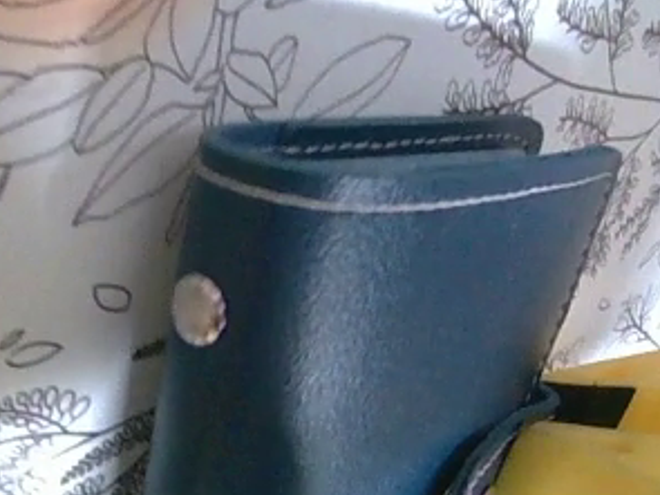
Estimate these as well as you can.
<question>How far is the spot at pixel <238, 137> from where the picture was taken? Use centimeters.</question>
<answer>9.1 centimeters</answer>
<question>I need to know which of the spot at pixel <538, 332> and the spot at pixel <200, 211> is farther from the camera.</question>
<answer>the spot at pixel <538, 332></answer>
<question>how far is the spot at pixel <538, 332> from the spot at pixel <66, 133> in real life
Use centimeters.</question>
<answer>7.6 centimeters</answer>
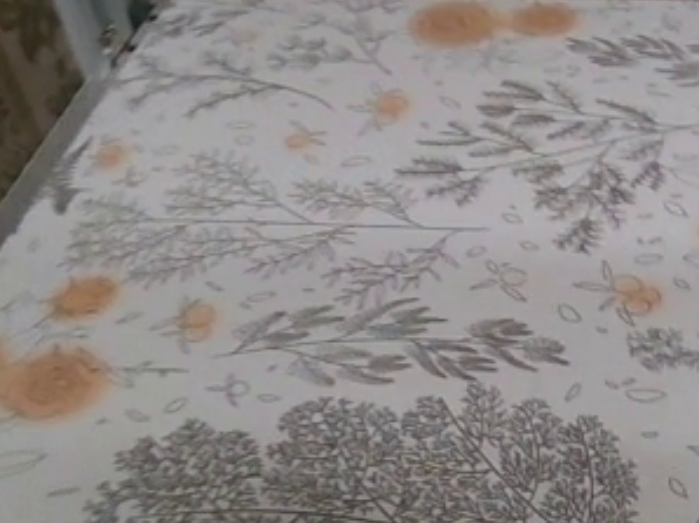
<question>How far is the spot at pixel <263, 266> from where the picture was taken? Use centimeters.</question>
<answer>32.7 centimeters</answer>
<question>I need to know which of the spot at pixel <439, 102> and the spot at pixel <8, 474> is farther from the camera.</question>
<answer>the spot at pixel <439, 102></answer>
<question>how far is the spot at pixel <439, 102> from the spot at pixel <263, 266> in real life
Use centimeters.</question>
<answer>11.2 centimeters</answer>
